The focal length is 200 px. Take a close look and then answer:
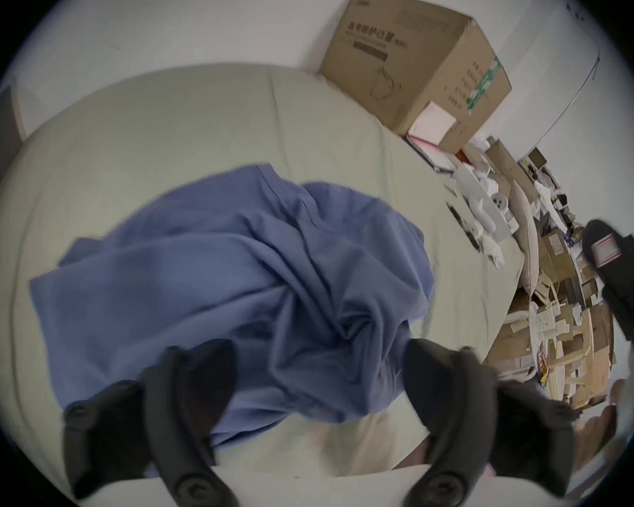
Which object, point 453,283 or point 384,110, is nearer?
point 453,283

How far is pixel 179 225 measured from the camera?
7.16 inches

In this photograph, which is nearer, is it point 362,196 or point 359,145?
point 362,196

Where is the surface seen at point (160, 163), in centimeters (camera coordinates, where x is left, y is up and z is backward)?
(22.9, 13.2, -21.9)

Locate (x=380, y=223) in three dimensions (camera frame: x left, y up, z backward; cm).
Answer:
(-7.6, 3.6, -23.8)

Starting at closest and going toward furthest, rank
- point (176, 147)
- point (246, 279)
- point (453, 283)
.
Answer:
point (246, 279)
point (176, 147)
point (453, 283)

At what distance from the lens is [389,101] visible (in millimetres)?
520

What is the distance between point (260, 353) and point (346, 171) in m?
0.305

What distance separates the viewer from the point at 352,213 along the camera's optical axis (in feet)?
0.825

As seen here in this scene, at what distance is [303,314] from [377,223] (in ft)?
0.455

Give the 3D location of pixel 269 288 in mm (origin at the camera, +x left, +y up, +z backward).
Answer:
(43, -32, -180)

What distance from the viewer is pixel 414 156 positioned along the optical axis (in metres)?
0.499

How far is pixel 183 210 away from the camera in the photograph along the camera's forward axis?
0.193 metres

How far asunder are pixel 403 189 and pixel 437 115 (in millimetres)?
438

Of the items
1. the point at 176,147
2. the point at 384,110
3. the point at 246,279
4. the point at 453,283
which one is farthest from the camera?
the point at 384,110

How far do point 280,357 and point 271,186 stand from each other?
19.9 cm

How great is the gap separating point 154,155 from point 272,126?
8.65 inches

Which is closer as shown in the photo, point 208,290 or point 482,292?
point 208,290

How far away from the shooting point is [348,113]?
1.624 ft

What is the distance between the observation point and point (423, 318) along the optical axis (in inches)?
9.44

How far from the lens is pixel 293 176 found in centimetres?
28.2

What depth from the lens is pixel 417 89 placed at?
422mm

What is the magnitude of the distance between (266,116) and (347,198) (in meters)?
0.266
